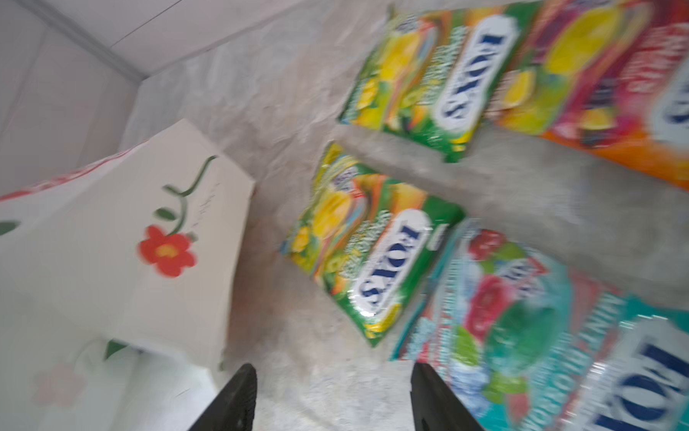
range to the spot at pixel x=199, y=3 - 20 inches
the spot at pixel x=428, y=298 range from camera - 8 inches
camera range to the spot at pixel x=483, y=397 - 7 inches
